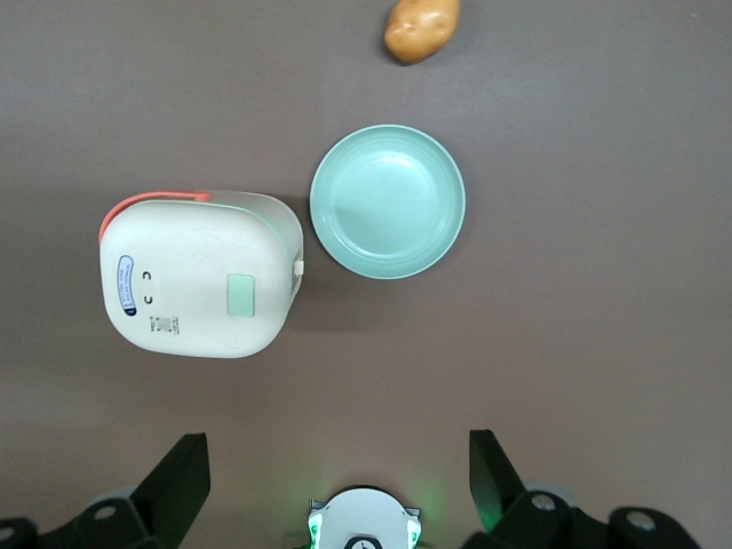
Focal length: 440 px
- Distance of the spot at pixel column 427, row 267 from the lens, in centimeters? A rough figure will do. Write numbers in words.
- fifty-nine centimetres
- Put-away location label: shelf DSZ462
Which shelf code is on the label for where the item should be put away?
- The label gives the shelf code DSZ462.
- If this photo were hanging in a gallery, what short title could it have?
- Kitchen Items Awaiting a Robot
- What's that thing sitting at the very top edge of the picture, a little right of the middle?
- A potato
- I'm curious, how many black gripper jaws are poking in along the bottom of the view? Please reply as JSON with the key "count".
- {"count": 2}
- Which is nearest the camera out of the spot at pixel column 467, row 532 and the rice cooker at column 201, row 275?
- the rice cooker at column 201, row 275
